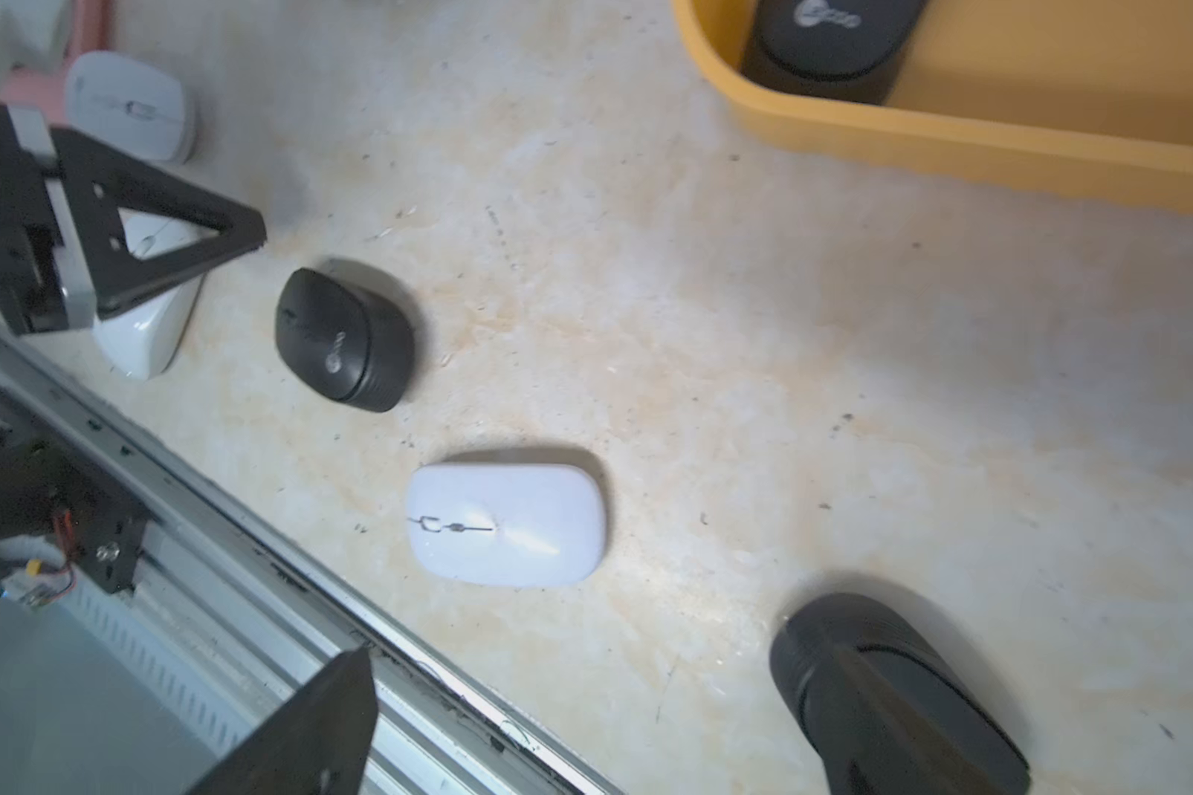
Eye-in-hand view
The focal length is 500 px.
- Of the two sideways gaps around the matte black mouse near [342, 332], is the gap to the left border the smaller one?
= yes
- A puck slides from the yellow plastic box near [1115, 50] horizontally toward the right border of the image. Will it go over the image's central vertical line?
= no
